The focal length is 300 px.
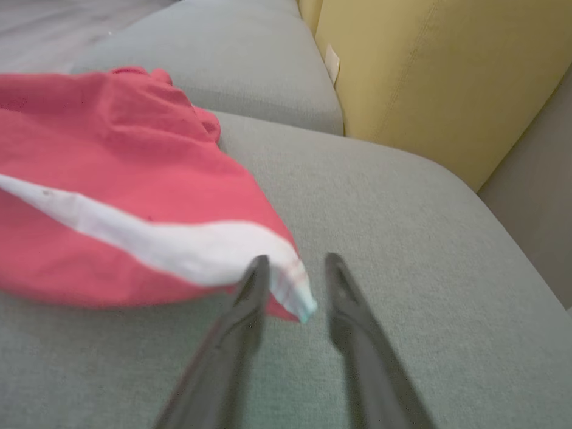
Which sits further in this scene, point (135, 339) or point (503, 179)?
point (503, 179)

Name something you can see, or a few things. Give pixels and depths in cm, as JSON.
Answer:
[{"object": "shorts", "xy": [85, 160], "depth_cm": 19.6}]

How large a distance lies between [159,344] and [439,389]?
6.96 inches

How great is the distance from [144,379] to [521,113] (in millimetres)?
694

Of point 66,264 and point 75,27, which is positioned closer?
point 66,264

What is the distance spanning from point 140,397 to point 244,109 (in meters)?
0.54

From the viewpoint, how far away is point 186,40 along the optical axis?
2.231ft

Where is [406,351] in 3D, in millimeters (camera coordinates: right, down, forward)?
(83, 94, 195)

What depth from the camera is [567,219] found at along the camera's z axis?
489 mm

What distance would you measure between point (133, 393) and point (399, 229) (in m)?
0.25

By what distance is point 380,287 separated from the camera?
23.1 centimetres

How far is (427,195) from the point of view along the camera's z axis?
36.7 cm

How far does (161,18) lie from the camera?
0.83 meters

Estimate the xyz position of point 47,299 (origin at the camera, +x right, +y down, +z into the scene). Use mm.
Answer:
(-117, 42, 143)

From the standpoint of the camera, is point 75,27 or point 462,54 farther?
point 75,27

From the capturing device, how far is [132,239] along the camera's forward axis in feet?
0.46

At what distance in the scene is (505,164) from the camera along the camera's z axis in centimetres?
61.4

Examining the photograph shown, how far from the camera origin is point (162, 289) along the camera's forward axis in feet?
0.42
